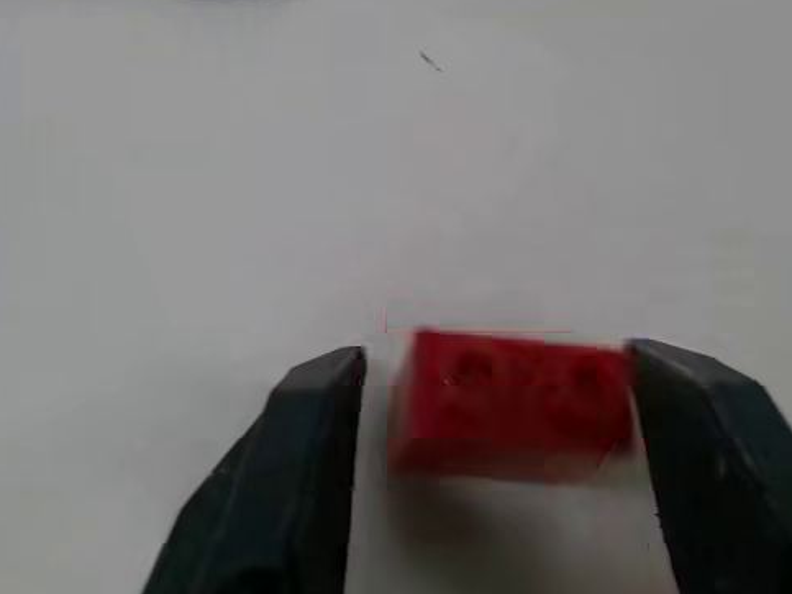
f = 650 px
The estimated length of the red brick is 0.034 metres.
